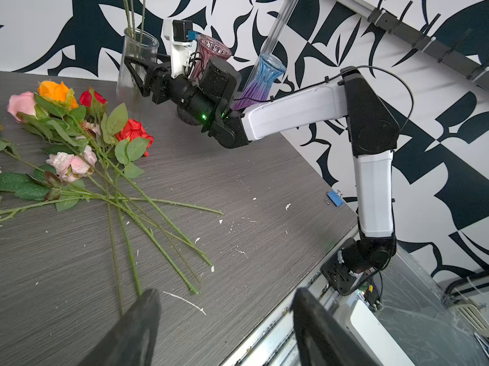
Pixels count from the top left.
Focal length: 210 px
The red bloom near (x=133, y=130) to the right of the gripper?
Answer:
No
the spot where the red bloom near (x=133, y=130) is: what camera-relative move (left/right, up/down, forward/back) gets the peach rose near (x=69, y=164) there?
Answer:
Right: 0.079 metres, up: 0.075 metres, forward: 0.080 metres
